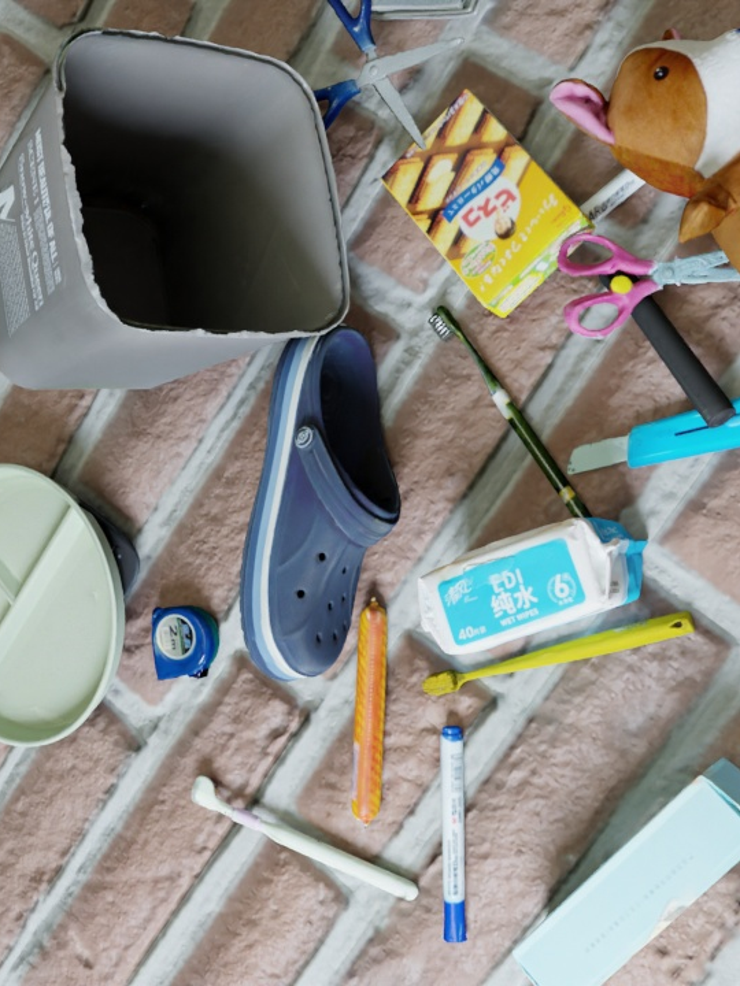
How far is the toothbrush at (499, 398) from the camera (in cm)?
86.3
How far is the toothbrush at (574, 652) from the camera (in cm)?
83.9
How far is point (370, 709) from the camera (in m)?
0.884
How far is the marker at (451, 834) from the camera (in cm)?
86.5
